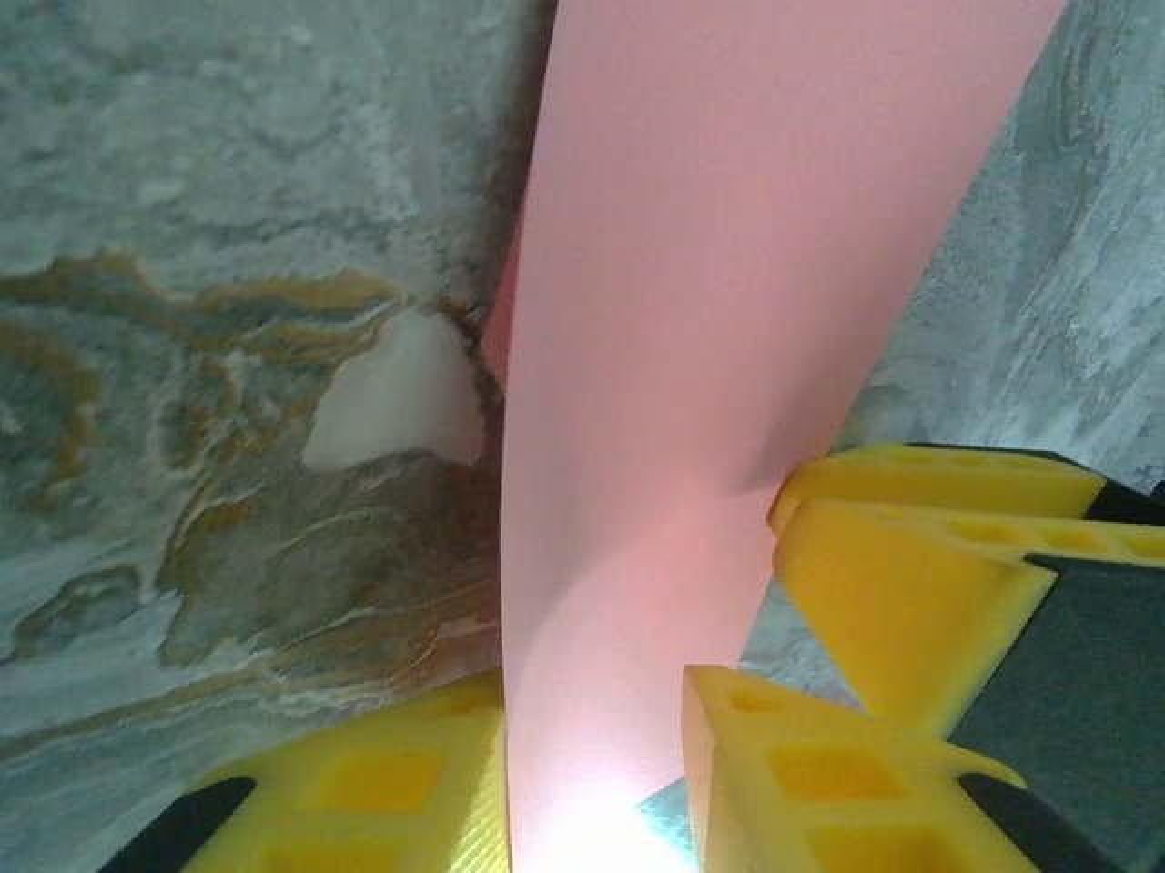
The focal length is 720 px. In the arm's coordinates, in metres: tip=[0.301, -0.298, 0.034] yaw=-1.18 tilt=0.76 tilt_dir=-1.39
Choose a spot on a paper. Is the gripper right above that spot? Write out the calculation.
Paper: pixel (729, 275)
Going straight down, the gripper lands at: (523, 632)
Error right in the image ~ 0.039 m
Error up in the image ~ 0.045 m
Image right, in the arm's axes = (cos(yaw), sin(yaw)) = (cos(-1.18), sin(-1.18)) = (0.381, -0.925)
Image up, in the arm's axes = (-sin(yaw), cos(yaw)) = (0.925, 0.381)
Move = error right * image right + error up * image up = 0.039 * (0.381, -0.925) + 0.045 * (0.925, 0.381) = (0.056, -0.019) m
New position = tip + move = (0.301, -0.298) + (0.056, -0.019) = (0.357, -0.317) m
Distance to move = sqrt(0.056**2 + (-0.019)**2) = 0.059 m
Lined up (within 0.02 m)? 0.059 >= 0.02, so no
